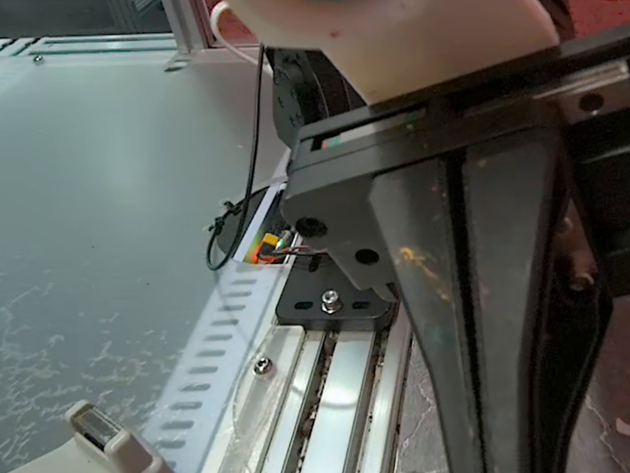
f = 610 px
**Quick one: depth of the surface at [377, 18]?**
Approx. 102 millimetres

**how far past the surface at [474, 265] is the surface at [234, 363], depth-wise**
Approx. 253 millimetres

**what is distance of the surface at [159, 152] to the camera**
Approx. 576 millimetres

**Has the surface at [326, 304] got more than 220 millimetres of space between it and the camera?**
Yep

**The surface at [241, 397] is how far from the camera?**
Approx. 357 millimetres

**please estimate depth for the surface at [245, 447]**
Approx. 333 millimetres

